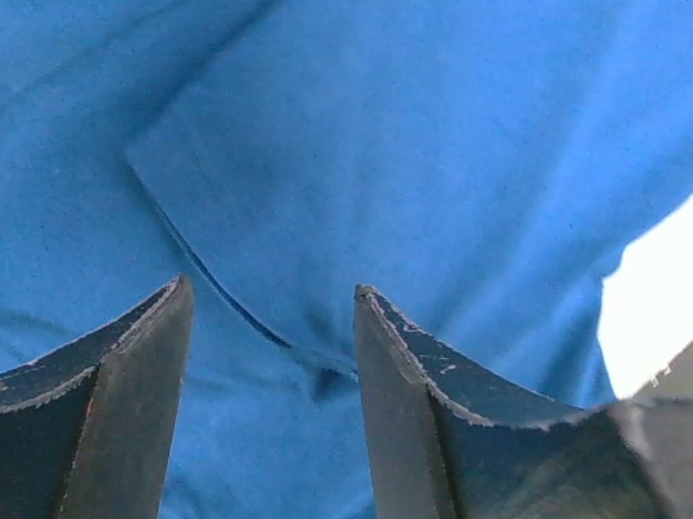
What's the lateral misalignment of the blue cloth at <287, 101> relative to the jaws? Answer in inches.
0.1in to the right
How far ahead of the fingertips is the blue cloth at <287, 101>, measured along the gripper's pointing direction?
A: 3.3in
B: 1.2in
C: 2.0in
A: 3.3in
